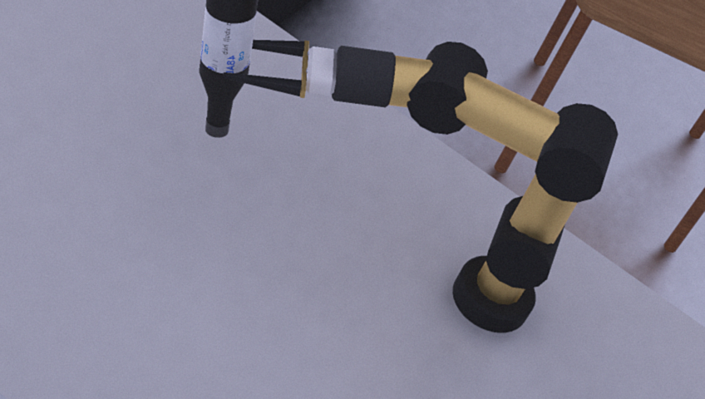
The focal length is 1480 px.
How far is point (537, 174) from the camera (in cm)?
169.7
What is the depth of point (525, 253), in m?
1.780
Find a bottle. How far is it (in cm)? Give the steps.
Location: (225, 56)
Edges: (200, 65), (248, 70)
Apparent span = √((248 − 200)² + (70 − 65)²) = 48 px
Physical span ≈ 5.8 cm
Depth = focal length × physical span ÷ apparent span = 1480 × 5.8 ÷ 48 = 178.8 cm
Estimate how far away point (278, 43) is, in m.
1.820
